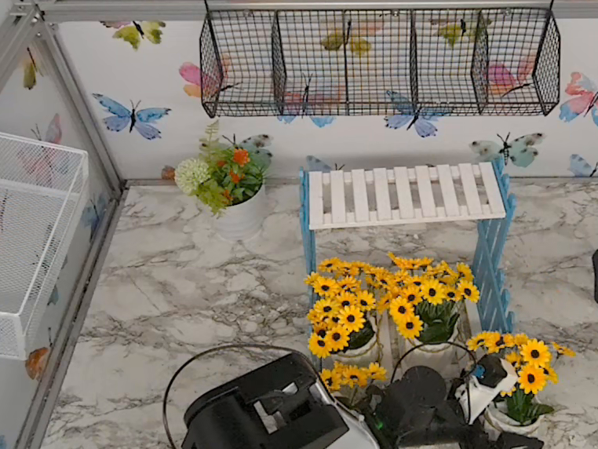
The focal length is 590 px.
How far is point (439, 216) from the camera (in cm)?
81.2
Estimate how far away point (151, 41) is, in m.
1.026
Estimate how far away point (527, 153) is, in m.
1.227
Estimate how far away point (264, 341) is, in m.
0.997
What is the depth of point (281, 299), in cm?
105.3
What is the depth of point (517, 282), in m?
1.079
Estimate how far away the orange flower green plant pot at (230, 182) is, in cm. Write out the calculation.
Opposite edges: (206, 206), (254, 159)
Physical size ≈ 11.4 cm
Size in the image = √((254 - 206)² + (206 - 159)²) = 67 px
Depth = focal length × physical size / size in the image = 590 × 11.4 / 67 = 100.4 cm
